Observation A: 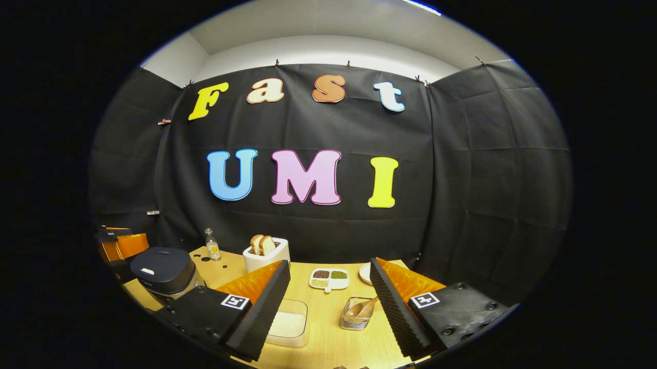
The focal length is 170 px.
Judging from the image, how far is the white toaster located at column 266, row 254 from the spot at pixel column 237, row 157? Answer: 59.7 cm.
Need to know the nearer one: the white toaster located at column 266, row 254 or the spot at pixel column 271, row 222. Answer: The white toaster located at column 266, row 254.
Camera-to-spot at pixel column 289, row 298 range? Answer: 42.7 cm.
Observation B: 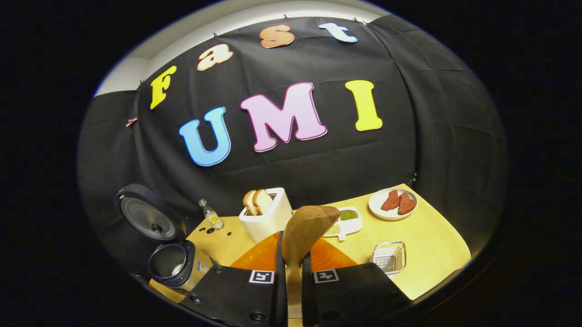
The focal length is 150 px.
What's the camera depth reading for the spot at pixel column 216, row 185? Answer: 70.7 cm.
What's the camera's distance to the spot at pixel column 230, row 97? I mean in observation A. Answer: 75.1 cm.
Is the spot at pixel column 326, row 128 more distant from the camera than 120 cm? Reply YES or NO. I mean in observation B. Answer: NO.
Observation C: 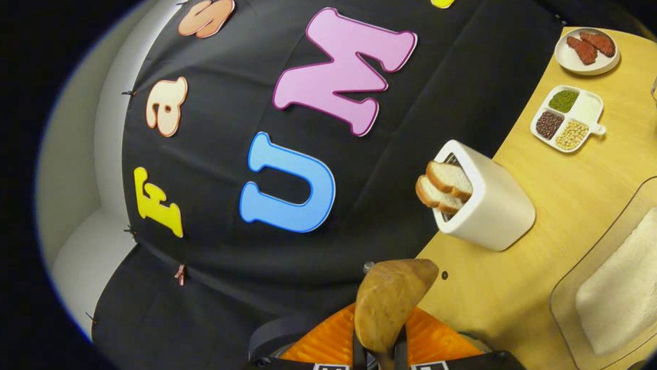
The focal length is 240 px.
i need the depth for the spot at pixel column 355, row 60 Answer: 51.5 cm.
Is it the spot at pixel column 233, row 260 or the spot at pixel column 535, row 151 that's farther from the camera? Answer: The spot at pixel column 233, row 260.
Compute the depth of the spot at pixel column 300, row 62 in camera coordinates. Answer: 54.0 cm.
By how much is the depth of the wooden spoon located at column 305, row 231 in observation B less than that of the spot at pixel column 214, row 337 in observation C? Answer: 74.0 cm.
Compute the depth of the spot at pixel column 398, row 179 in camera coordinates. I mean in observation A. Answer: 88.3 cm.
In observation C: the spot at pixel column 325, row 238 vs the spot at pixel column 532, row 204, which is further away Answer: The spot at pixel column 325, row 238.
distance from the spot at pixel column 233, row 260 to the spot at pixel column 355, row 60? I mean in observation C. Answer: 82.3 cm.
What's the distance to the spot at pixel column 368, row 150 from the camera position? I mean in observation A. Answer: 86.8 cm.
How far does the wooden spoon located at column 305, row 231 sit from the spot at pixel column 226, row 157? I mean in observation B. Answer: 69.4 cm.
